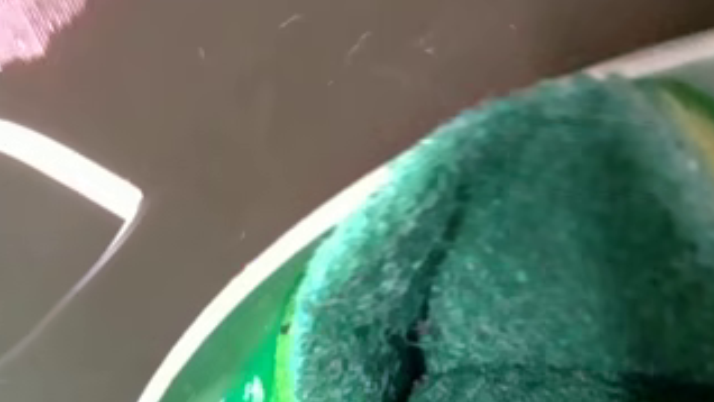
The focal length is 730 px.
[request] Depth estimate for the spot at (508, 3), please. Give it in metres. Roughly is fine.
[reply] 0.08 m
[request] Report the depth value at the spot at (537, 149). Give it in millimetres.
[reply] 74 mm
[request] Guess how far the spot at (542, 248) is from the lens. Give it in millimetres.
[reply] 73 mm
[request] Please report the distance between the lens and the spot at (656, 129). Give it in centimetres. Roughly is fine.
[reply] 7 cm
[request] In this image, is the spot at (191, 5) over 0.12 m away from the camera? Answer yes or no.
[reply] no
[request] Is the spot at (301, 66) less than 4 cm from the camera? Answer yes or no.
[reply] no
